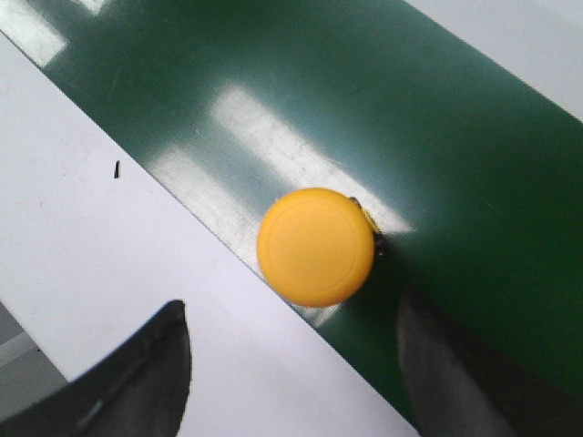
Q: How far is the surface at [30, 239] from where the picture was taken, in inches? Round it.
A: 13in.
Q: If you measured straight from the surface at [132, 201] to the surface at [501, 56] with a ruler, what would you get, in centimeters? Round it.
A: 26cm.
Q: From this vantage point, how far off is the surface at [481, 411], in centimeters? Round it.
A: 7cm.
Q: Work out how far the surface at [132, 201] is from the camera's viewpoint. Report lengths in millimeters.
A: 316mm.
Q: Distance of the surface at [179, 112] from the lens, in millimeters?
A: 238mm.
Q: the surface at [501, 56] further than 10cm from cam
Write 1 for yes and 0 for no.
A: 1
